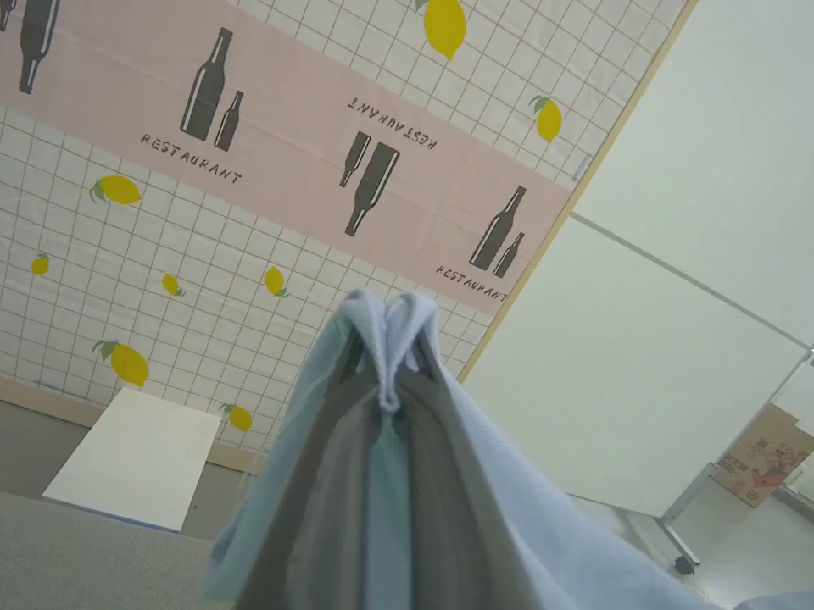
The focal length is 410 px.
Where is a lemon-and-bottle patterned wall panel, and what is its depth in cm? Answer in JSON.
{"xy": [169, 212], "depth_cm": 75.0}
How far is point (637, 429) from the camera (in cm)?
136.9
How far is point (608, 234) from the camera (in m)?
1.081
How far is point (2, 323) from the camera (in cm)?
79.1
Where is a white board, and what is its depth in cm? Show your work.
Position in the image: (135, 457)
Edges: (81, 440), (199, 478)
Size in the image = √((199 - 81)² + (478 - 440)²) = 124 px
True size ≈ 22.1 cm
Distance = focal length · true size / size in the image = 410 · 22.1 / 124 = 73.1 cm
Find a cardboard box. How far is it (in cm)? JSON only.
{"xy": [762, 453], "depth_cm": 227.4}
